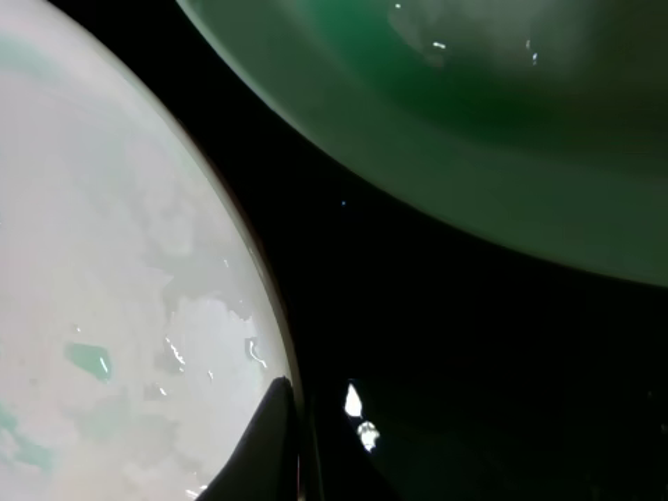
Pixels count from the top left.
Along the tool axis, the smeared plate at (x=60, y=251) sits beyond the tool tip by 38 mm.
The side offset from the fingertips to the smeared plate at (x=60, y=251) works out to 63 mm left.
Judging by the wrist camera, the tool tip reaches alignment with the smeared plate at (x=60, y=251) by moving up.
